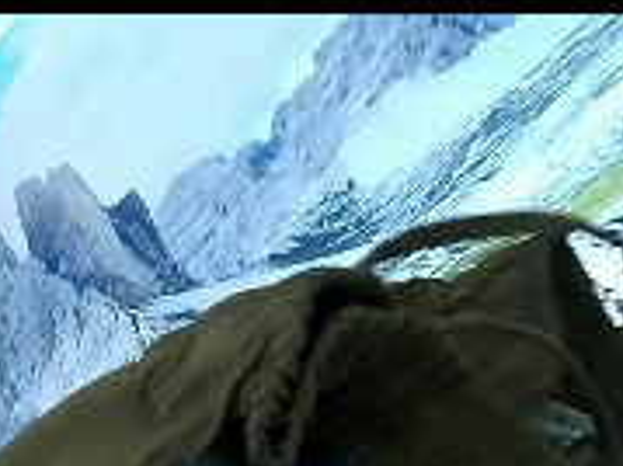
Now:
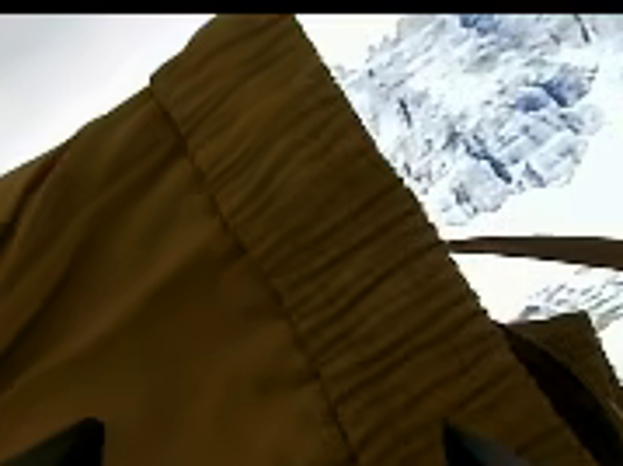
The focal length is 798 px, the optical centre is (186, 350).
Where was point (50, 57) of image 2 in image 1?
[175, 42]
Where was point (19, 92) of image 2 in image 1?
[156, 69]
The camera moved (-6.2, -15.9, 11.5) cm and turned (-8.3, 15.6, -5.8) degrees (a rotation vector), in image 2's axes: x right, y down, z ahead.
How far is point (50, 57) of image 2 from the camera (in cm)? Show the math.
Same point in image 1: (175, 42)
Lens distortion: small
Corrected for the turn = (175, 42) rotated by (8.3, -15.6, 5.8) degrees = (-16, -127)
Parallax in y = -127 - 57 = -184 px
Pixels from centre = -127 - 350 = -477 px
Depth = (focal length * move down - pixels from centre * move ahead) / parallax = (798 * (-15.9) - (-477) * 11.5) / (-184) = (-12688.2 - (-5485.5)) / (-184) = -7202.7 / (-184) = 39.1 cm
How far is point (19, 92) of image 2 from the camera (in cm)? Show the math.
Same point in image 1: (156, 69)
Lens distortion: small
Corrected for the turn = (156, 69) rotated by (8.3, -15.6, 5.8) degrees = (-40, -100)
Parallax in y = -100 - 92 = -192 px
Pixels from centre = -100 - 350 = -450 px
Depth = (focal length * move down - pixels from centre * move ahead) / parallax = (798 * (-15.9) - (-450) * 11.5) / (-192) = (-12688.2 - (-5175)) / (-192) = -7513.2 / (-192) = 39.1 cm
